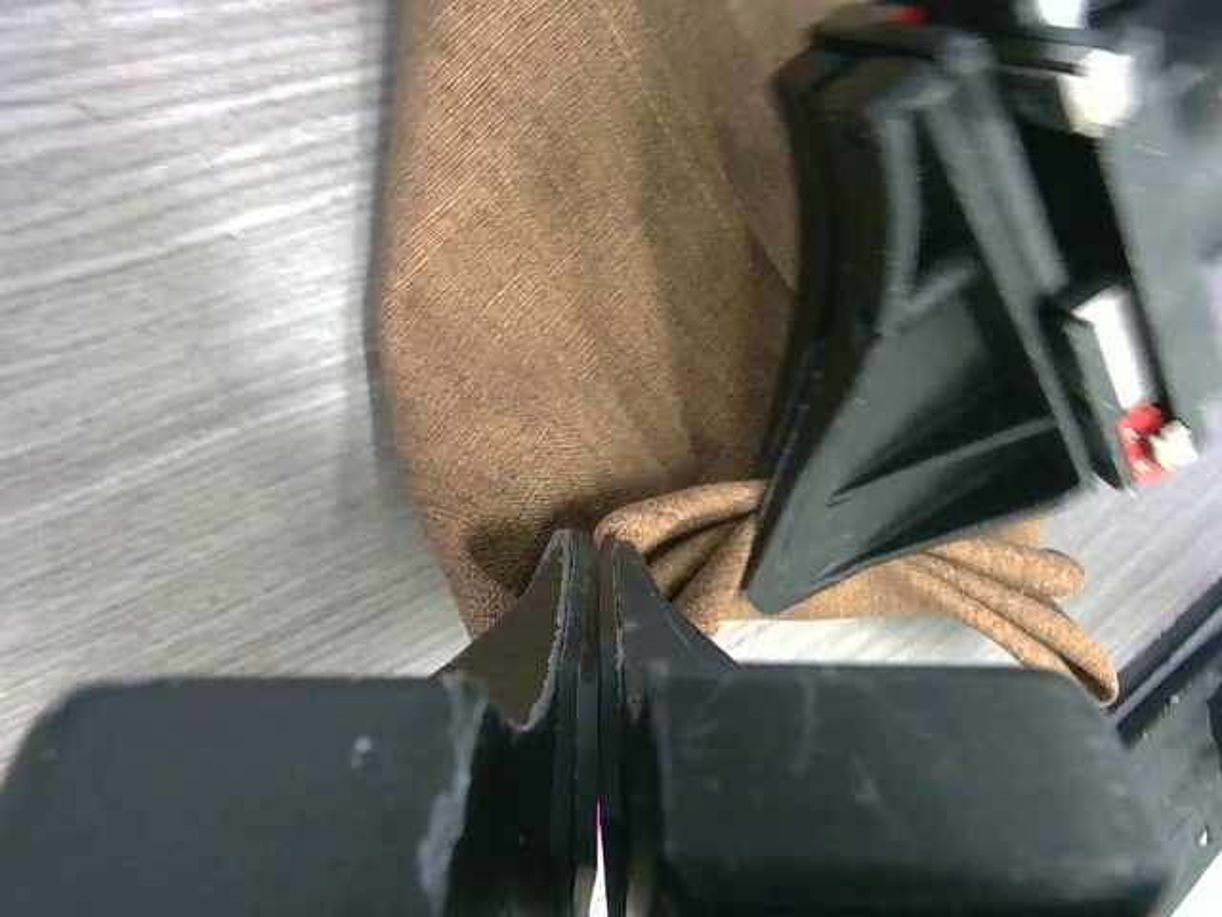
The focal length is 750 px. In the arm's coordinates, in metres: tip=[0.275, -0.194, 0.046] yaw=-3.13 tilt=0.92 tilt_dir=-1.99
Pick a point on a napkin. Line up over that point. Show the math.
Napkin: at (554, 287)
Where the gripper would land: (530, 531)
Error right in the image: about 0.005 m
Error up in the image: about 0.057 m
Image right, in the arm's axes = (cos(yaw), sin(yaw)) = (cos(-3.13), sin(-3.13)) = (-1.000, -0.012)
Image up, in the arm's axes = (-sin(yaw), cos(yaw)) = (0.012, -1.000)
Move = error right * image right + error up * image up = 0.005 * (-1.000, -0.012) + 0.057 * (0.012, -1.000) = (-0.004, -0.057) m
Goal = tip + move = (0.275, -0.194) + (-0.004, -0.057) = (0.271, -0.251) m
Length of the move = sqrt((-0.004)^2 + (-0.057)^2) = 0.057 m
Lined up to begin with (within 0.02 m)? 0.057 >= 0.02, so no
